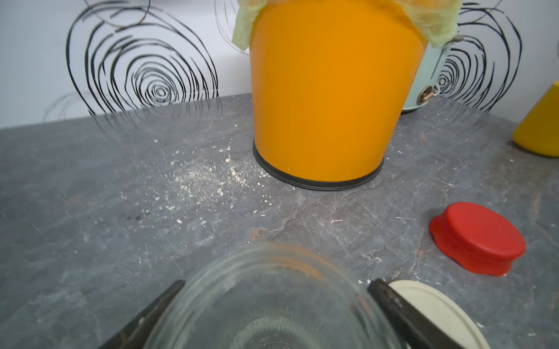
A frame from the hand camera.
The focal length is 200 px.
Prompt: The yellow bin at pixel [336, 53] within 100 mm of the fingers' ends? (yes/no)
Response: no

